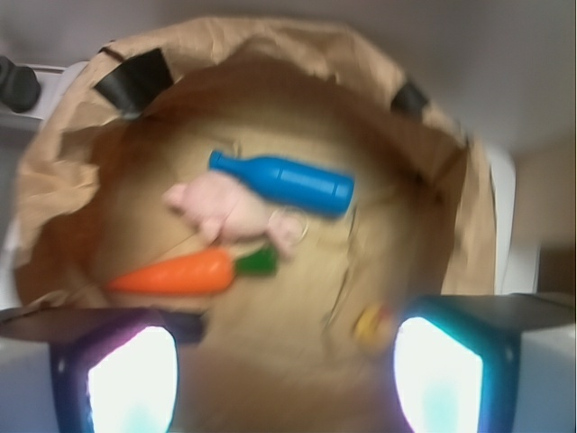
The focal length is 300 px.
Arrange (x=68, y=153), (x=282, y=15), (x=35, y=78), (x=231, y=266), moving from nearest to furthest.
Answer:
(x=68, y=153) → (x=282, y=15) → (x=231, y=266) → (x=35, y=78)

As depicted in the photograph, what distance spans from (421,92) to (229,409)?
0.252 meters

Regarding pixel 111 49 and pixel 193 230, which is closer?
pixel 111 49

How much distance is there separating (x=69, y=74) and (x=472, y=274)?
0.350m

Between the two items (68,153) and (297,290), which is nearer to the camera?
(68,153)

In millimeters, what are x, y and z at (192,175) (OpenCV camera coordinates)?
(-67, -37, 242)

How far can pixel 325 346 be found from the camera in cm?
23.5

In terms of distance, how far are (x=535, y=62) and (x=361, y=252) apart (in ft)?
0.563

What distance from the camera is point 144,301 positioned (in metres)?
0.224

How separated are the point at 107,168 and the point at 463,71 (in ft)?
0.870

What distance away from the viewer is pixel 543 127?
205 millimetres

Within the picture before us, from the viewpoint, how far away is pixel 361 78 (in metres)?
0.170

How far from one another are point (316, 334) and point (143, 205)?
0.173m

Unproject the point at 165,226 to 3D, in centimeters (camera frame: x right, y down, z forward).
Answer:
(-8.7, 0.5, 23.6)

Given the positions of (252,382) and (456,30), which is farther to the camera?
(252,382)

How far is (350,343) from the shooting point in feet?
0.769

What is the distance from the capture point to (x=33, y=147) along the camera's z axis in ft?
0.451

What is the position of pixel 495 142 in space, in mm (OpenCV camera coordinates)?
(187, -66, 239)

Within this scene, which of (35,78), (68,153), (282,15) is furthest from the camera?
(35,78)

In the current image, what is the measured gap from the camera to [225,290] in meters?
0.236

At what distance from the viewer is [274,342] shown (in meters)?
0.233

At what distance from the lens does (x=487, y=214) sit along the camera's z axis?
0.447 feet

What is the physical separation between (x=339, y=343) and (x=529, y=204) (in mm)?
192
